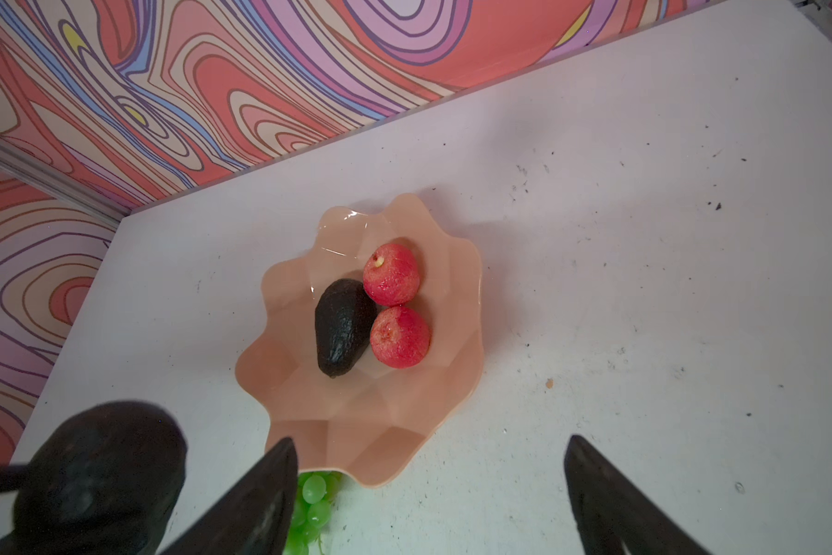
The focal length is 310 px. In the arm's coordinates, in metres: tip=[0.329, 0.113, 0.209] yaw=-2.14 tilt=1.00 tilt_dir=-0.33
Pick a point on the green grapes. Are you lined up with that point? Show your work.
Green grapes: pixel (312, 500)
Going straight down, the gripper lands at: (506, 452)
Error right in the picture ≈ -0.151 m
Error up in the picture ≈ -0.030 m
Picture right, in the arm's axes = (cos(yaw), sin(yaw)) = (cos(-2.14), sin(-2.14)) = (-0.539, -0.842)
Picture up, in the arm's axes = (-sin(yaw), cos(yaw)) = (0.842, -0.539)
Move = error right × picture right + error up × picture up = -0.151 × (-0.539, -0.842) + (-0.030) × (0.842, -0.539) = (0.056, 0.143) m
New position = tip + move = (0.329, 0.113) + (0.056, 0.143) = (0.385, 0.256) m
Distance to move = √(0.056² + 0.143²) = 0.154 m
Lined up (within 0.02 m)? 0.154 ≥ 0.02, so no
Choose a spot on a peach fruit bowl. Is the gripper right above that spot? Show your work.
Peach fruit bowl: pixel (384, 422)
Going straight down, the gripper lands at: (506, 452)
Error right in the picture ≈ -0.102 m
Error up in the picture ≈ 0.024 m
Picture right, in the arm's axes = (cos(yaw), sin(yaw)) = (cos(-2.14), sin(-2.14)) = (-0.539, -0.842)
Picture up, in the arm's axes = (-sin(yaw), cos(yaw)) = (0.842, -0.539)
Move = error right × picture right + error up × picture up = -0.102 × (-0.539, -0.842) + 0.024 × (0.842, -0.539) = (0.075, 0.073) m
New position = tip + move = (0.329, 0.113) + (0.075, 0.073) = (0.404, 0.186) m
Distance to move = √(0.075² + 0.073²) = 0.105 m
Lined up (within 0.02 m)? 0.105 ≥ 0.02, so no
